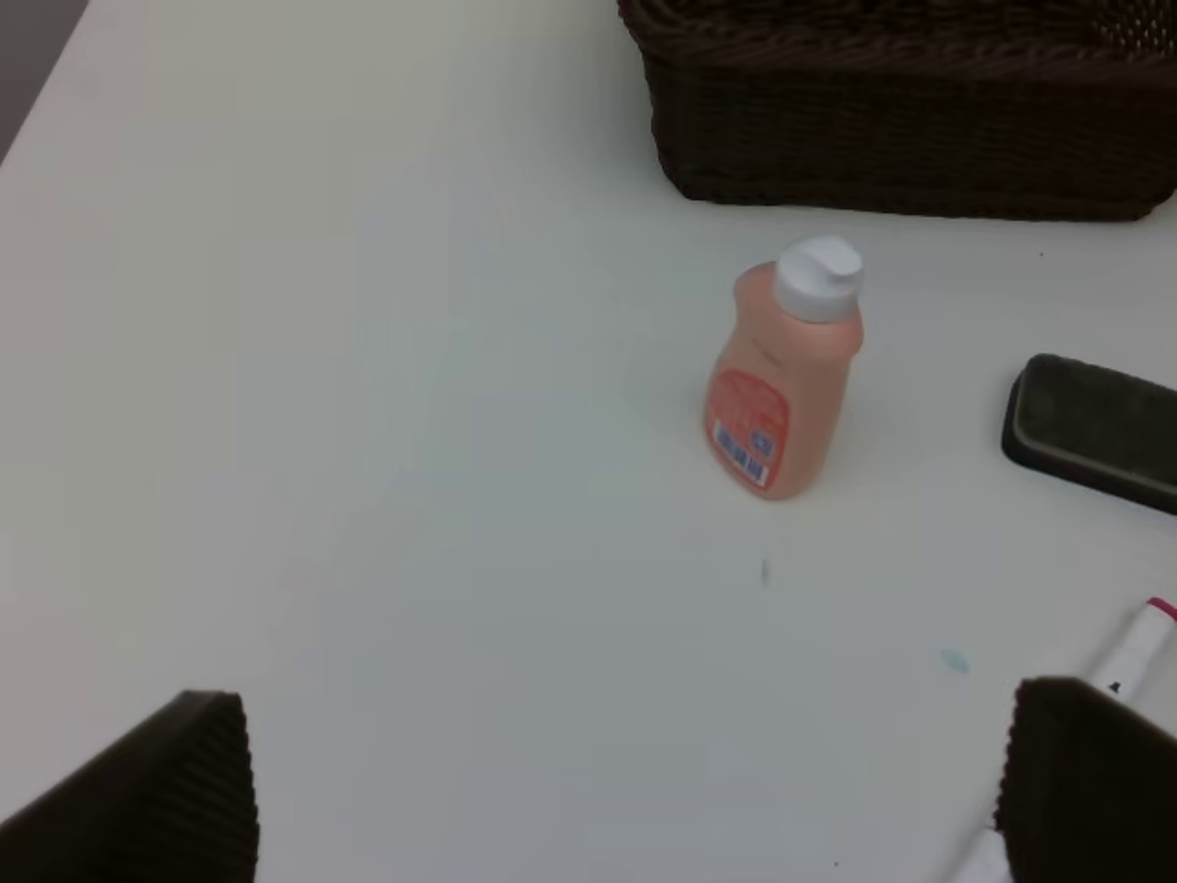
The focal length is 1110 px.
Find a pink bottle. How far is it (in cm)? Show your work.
Pixel: (786, 379)
Endpoints: (725, 347), (846, 380)
Span in pixels = √((846 − 725)² + (380 − 347)²) = 125 px
Real span ≈ 4.5 cm
Distance = focal length × real span / span in pixels = 1110 × 4.5 / 125 = 40.0 cm
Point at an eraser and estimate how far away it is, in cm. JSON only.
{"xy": [1093, 425], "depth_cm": 43.7}
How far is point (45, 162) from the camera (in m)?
0.500
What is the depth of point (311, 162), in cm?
51.4
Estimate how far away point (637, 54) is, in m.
0.579
